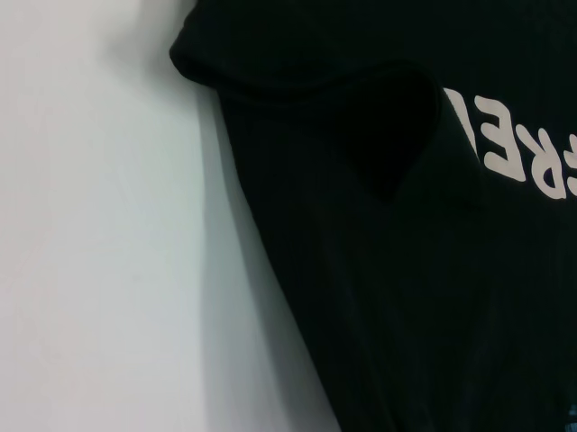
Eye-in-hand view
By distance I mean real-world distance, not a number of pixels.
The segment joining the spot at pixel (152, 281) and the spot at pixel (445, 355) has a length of 13.3 centimetres.
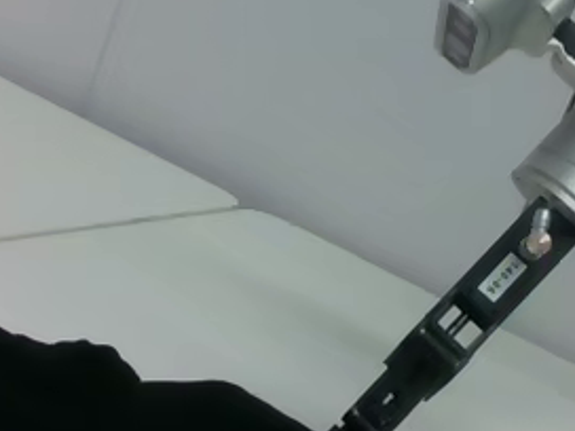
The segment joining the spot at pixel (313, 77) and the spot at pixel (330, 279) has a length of 16.8 centimetres.
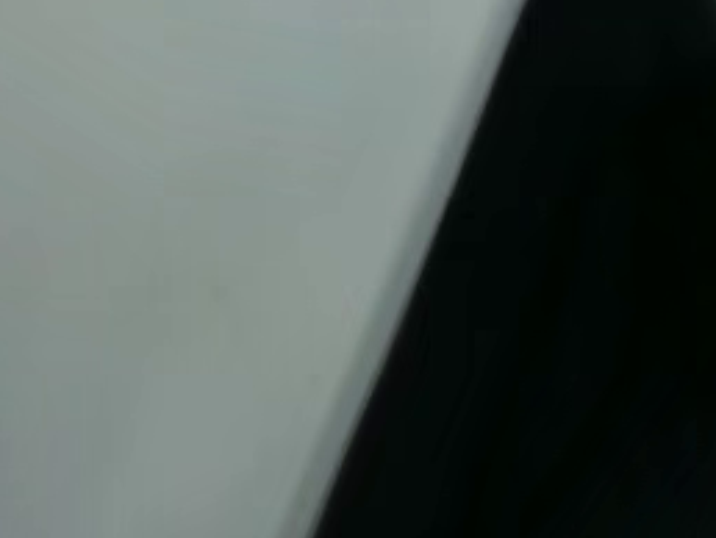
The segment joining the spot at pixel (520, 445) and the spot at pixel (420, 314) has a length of 2.6 centimetres.
